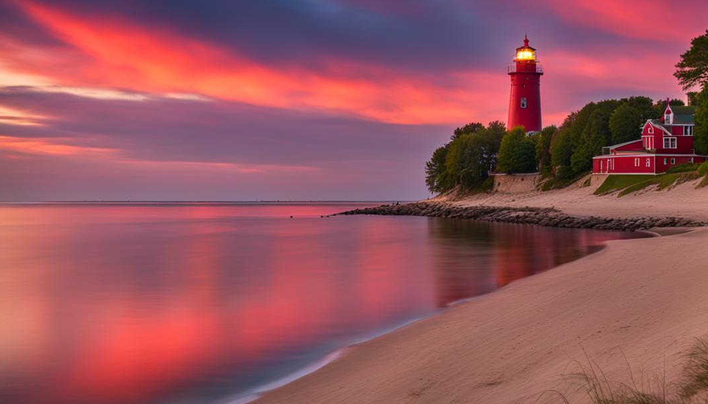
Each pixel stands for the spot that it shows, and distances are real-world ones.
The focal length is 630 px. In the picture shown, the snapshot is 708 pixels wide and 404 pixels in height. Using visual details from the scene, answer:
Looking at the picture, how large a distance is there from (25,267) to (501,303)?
26285mm

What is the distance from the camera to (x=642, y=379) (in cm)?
632

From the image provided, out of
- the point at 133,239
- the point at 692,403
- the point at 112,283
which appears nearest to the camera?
the point at 692,403

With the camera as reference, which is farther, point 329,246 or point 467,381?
point 329,246

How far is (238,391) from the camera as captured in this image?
971cm

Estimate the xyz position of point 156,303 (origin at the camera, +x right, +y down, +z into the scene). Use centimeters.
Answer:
(-600, 310, 1905)

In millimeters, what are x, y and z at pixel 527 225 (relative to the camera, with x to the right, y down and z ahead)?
(15301, 2123, 54929)

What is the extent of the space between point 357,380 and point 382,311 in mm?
7736

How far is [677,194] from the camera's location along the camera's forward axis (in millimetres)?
52041

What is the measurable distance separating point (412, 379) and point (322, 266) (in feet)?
70.4

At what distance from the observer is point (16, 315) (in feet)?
58.1

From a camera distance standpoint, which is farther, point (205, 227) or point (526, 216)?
point (205, 227)

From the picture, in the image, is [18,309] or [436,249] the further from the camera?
[436,249]

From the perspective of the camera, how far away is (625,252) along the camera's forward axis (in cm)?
2185

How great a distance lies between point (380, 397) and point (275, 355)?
485 centimetres

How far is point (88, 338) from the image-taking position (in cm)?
1427

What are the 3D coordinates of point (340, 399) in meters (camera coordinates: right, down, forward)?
(-0.18, 2.51, 7.90)

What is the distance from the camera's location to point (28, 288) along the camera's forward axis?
926 inches

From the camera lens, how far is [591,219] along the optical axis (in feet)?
162

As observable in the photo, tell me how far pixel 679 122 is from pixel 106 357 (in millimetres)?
75428

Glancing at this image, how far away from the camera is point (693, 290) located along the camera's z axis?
37.7ft

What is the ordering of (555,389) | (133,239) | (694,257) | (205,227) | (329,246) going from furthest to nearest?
1. (205,227)
2. (133,239)
3. (329,246)
4. (694,257)
5. (555,389)

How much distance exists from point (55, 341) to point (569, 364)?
11445 millimetres
